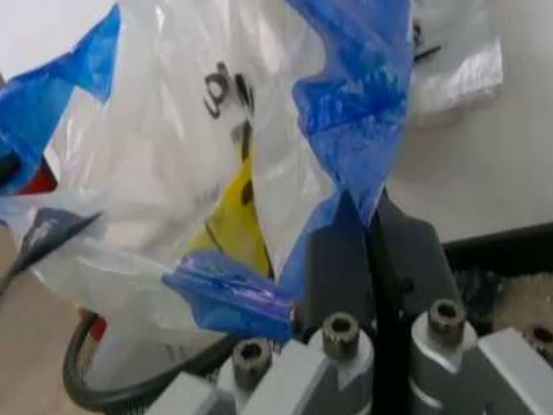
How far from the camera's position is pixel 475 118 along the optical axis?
484mm

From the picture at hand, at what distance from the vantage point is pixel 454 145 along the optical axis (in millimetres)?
508

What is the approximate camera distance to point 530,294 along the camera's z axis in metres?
0.498

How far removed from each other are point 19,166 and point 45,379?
0.904 m

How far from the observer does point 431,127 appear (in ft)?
1.675

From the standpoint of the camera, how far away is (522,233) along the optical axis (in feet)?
1.659

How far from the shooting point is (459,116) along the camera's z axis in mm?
488

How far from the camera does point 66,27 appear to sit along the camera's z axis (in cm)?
78.7

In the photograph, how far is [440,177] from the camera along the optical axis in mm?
534

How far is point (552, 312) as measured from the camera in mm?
463

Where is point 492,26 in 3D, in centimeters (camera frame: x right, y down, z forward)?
(21.8, -13.7, 42.3)

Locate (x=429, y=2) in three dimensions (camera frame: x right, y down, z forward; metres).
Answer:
(0.160, -0.161, 0.444)

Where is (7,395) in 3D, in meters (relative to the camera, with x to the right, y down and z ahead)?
(-0.685, 0.361, 1.174)

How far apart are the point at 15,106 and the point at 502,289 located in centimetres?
52.9
